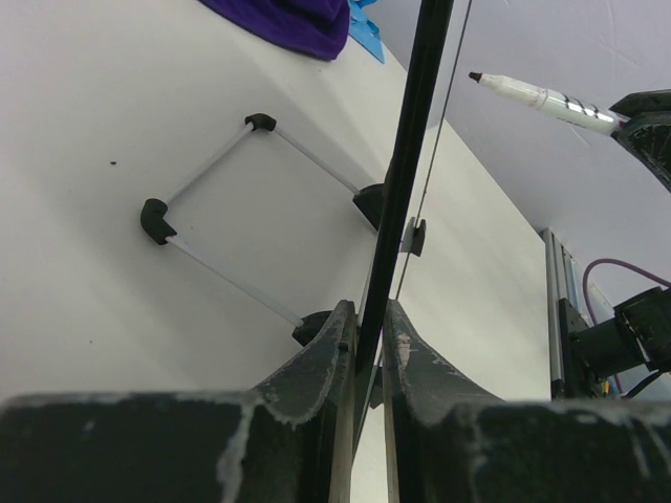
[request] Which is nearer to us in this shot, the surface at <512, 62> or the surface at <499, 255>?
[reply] the surface at <499, 255>
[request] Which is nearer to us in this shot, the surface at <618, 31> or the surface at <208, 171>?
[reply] the surface at <208, 171>
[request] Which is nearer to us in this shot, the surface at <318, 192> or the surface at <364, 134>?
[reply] the surface at <318, 192>
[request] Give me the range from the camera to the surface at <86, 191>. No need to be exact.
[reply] 223 mm
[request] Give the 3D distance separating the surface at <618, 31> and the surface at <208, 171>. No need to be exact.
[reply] 644 mm
